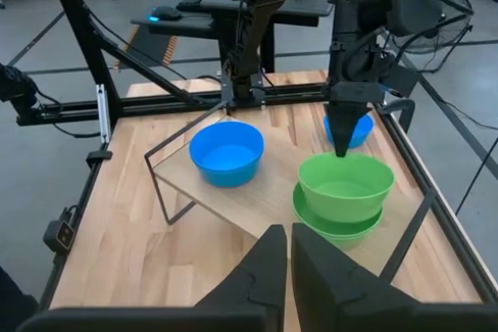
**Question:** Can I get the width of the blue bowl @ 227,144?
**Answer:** Roughly 0.12 m.

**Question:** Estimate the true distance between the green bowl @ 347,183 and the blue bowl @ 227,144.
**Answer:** Around 0.22 m.

